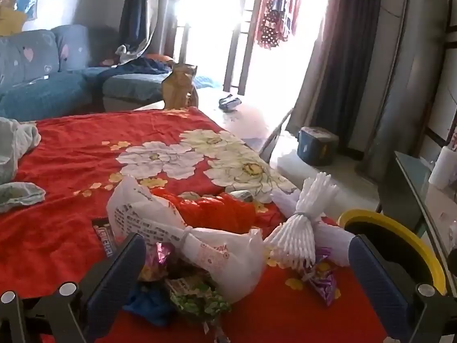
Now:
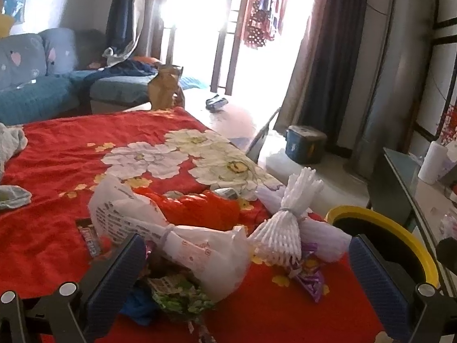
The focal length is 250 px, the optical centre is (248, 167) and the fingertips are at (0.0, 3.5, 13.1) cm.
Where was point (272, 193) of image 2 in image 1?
[286, 196]
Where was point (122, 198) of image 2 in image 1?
[141, 200]
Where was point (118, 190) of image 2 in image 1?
[137, 193]
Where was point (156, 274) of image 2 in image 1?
[173, 275]
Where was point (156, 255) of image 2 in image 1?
[174, 257]
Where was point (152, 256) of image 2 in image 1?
[170, 258]
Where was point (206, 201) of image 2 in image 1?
[223, 203]
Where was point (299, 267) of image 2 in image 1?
[312, 271]
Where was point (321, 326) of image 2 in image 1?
[332, 329]
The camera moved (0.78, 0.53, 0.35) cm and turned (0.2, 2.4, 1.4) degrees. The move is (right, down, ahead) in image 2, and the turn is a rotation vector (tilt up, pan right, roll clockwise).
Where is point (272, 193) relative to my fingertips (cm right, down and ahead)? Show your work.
Match in image 1: (286, 196)
Lens distortion: small
Corrected for the turn = (286, 196) rotated by (-0.2, -2.4, -1.4) degrees = (276, 196)
Disparity in x = 276 - 272 = 4 px, too small to triangulate
Depth by eye ≈ 36.2 cm
Right of the camera = (x - centre x) × depth / focal length = (272 - 248) × 36.2 / 250 = 3.5 cm
Down from the camera = (y - centre y) × depth / focal length = (193 - 167) × 36.2 / 250 = 3.8 cm
From the fingertips = (right, down, depth) - fingertips = (3.5, 3.8, 36.2) - (0.0, 3.5, 13.1) = (3.5, 0.3, 23.1) cm
Between the fingers? no
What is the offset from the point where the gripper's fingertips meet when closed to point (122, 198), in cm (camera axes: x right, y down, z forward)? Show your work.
Match in image 1: (141, 200)
Lens distortion: too large to triangulate
Depth by eye ≈ 20.3 cm
Right of the camera ≈ -11.3 cm
Down from the camera ≈ 2.8 cm
From the fingertips = (right, down, depth) - fingertips = (-11.3, 2.8, 20.3) - (0.0, 3.5, 13.1) = (-11.3, -0.7, 7.2) cm
Between the fingers? no
